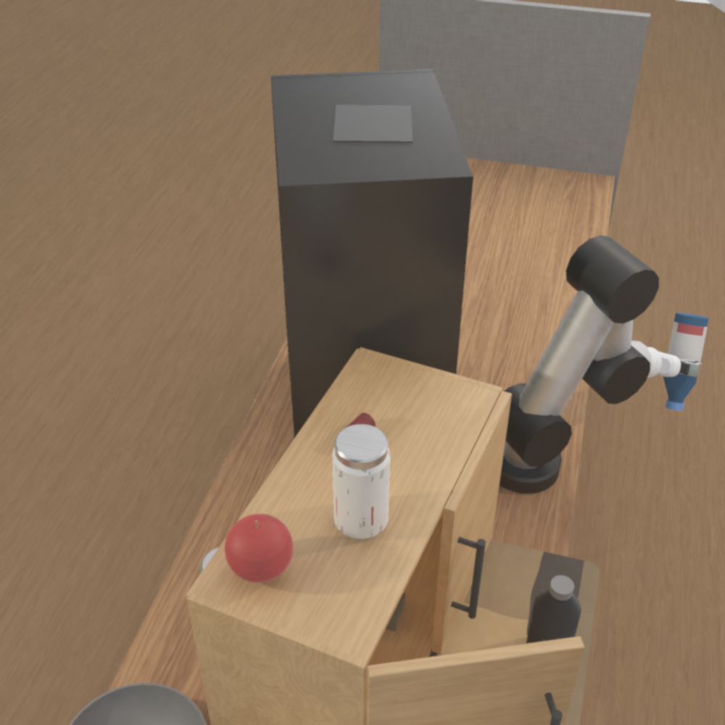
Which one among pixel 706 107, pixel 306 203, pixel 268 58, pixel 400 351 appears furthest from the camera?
pixel 268 58

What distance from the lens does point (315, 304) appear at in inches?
53.24

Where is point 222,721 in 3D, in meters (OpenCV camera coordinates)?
(-0.175, 0.448, 1.217)

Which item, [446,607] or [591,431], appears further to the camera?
[591,431]

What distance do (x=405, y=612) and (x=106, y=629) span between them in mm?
976

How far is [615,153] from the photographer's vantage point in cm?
232.7

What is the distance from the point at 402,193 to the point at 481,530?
0.50m

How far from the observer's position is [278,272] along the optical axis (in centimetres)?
313.7

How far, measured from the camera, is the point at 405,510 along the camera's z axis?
116.1cm

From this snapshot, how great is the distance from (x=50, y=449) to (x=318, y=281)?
1.46 metres

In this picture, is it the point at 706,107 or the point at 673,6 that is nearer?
the point at 706,107

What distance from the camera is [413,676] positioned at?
39.52 inches

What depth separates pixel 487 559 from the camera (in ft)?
4.87

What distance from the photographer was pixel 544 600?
127.7cm

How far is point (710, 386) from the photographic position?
8.942 feet

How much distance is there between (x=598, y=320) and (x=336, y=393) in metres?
0.41

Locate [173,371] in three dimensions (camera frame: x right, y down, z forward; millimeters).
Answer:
(-538, 26, 2770)
